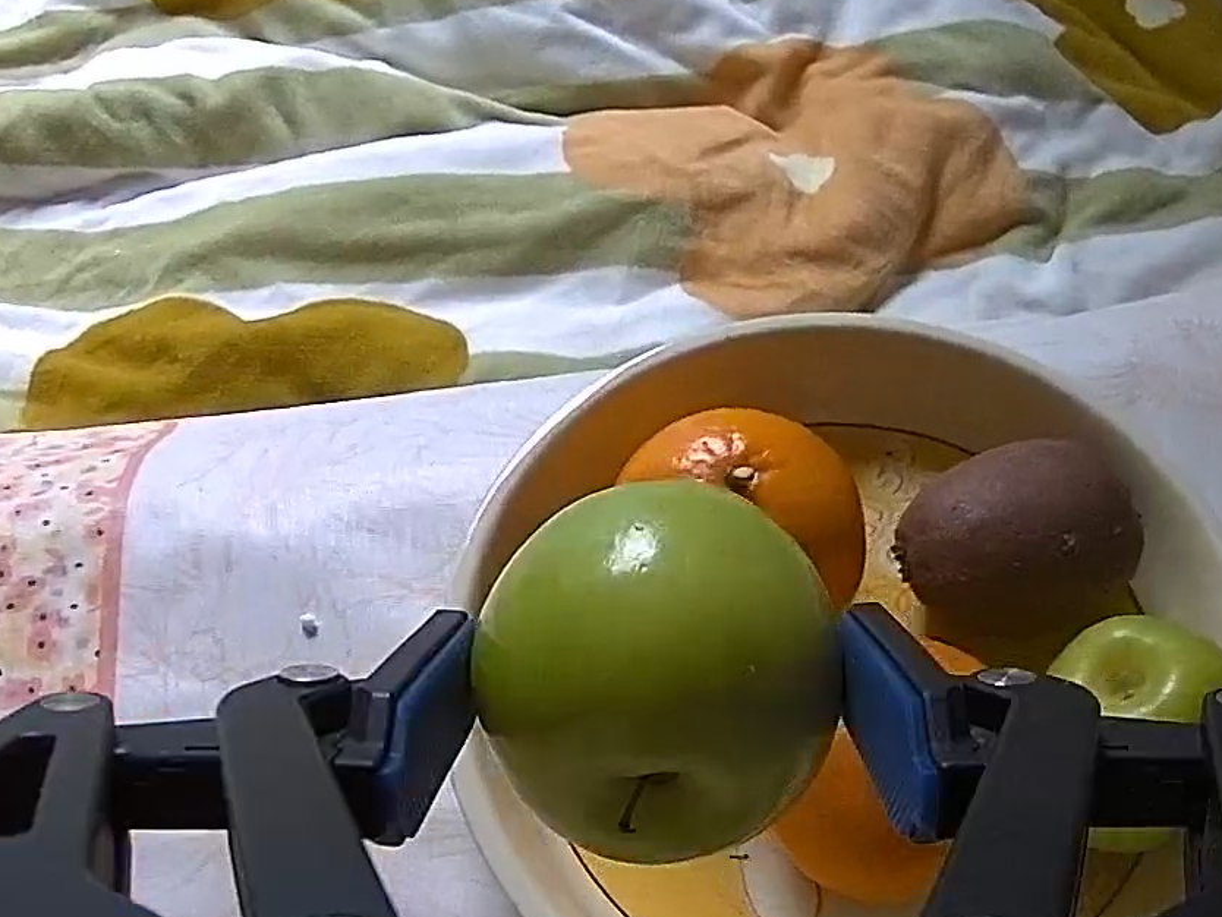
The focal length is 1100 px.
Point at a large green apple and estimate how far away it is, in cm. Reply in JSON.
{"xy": [657, 667], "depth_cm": 12.2}
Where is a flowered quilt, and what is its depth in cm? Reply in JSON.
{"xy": [386, 73], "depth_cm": 69.7}
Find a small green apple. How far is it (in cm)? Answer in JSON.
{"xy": [1148, 667], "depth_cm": 21.3}
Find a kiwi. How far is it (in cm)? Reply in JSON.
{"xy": [1023, 535], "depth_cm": 24.7}
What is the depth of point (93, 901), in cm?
6.1
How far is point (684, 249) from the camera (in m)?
0.603
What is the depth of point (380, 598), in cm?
27.6
